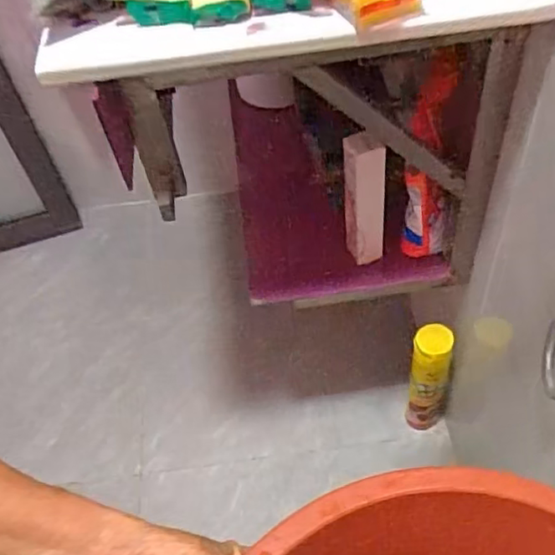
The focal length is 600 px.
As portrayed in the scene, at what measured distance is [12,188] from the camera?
5.005ft

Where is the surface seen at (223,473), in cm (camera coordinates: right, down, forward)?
(-10.6, 39.2, 115.1)

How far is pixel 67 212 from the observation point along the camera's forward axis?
1.589 meters

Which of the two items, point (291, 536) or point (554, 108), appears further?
point (554, 108)

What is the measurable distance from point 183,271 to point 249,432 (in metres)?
0.510

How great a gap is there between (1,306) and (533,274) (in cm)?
122.3

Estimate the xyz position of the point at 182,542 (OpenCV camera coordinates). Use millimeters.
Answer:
(-58, 160, 343)

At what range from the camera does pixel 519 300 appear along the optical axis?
36.34 inches

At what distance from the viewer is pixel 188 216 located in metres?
1.673

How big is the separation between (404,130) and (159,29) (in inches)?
11.86

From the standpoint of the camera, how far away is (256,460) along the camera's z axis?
1149 mm

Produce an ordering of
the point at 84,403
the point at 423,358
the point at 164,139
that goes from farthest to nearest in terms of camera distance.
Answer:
the point at 84,403 > the point at 423,358 > the point at 164,139

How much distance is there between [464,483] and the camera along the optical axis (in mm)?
411

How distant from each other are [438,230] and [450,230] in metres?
0.018

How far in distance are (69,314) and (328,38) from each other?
3.622 ft

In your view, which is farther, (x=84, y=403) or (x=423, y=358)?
(x=84, y=403)

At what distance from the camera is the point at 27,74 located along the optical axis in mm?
1586

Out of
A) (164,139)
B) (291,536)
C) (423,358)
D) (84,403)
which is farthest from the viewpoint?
(84,403)

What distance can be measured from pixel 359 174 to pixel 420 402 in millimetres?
493

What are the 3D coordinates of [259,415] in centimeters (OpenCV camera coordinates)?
(-3.6, 29.8, 125.0)

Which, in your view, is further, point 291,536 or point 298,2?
point 298,2

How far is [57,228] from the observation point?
5.294 feet

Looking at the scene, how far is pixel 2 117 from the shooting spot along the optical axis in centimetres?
143.1
